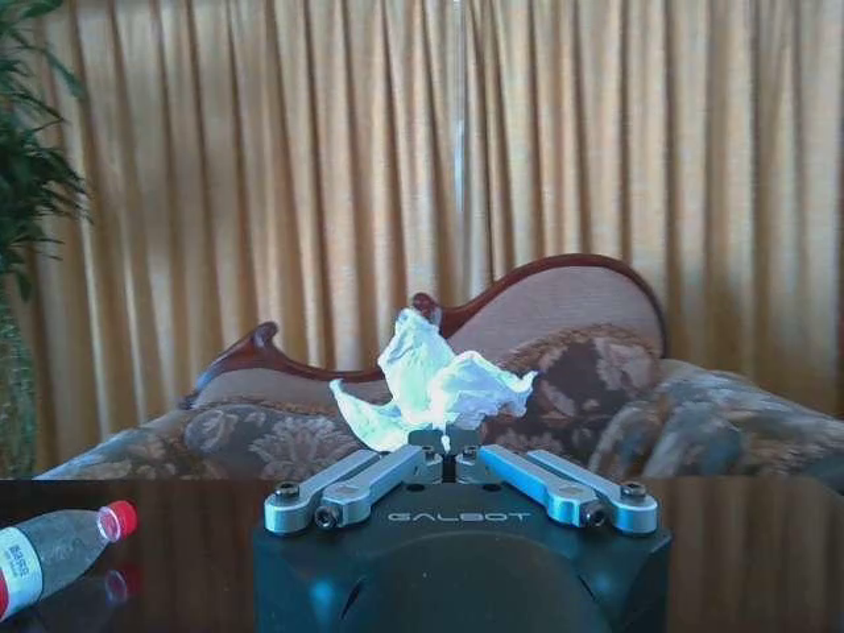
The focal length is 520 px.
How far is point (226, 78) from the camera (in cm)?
230.3
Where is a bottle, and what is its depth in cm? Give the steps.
Location: (46, 555)
Edge pixels: (40, 516), (76, 581)
Apparent size = √((76 - 40)² + (581 - 516)²) = 74 px
Real size ≈ 6.0 cm
Depth = focal length × real size / apparent size = 520 × 6.0 / 74 = 42.2 cm
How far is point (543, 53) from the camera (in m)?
2.205
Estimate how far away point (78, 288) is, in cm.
244.9
